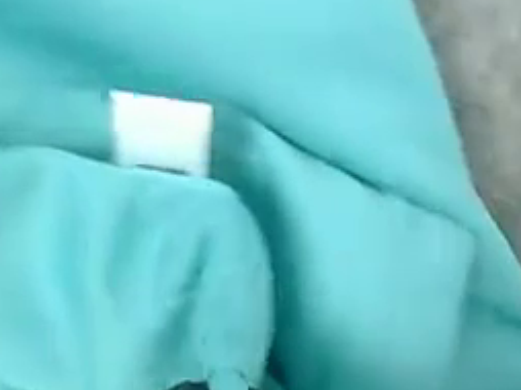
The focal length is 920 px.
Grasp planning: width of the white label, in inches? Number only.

0.5

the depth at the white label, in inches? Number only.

5.9

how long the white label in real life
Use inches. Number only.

0.6

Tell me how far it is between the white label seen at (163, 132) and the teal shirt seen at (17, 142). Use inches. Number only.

0.9

